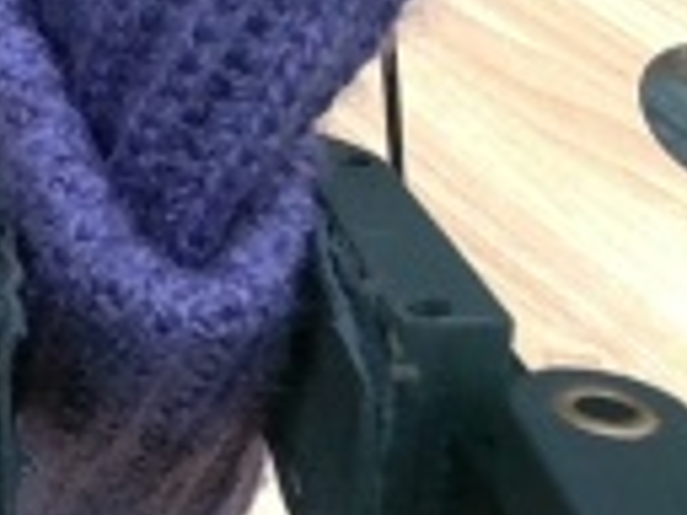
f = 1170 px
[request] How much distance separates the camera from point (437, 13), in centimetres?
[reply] Roughly 34.9 cm
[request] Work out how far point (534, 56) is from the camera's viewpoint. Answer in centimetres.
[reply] Roughly 35.1 cm
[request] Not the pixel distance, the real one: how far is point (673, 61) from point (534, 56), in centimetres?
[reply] Roughly 4.6 cm
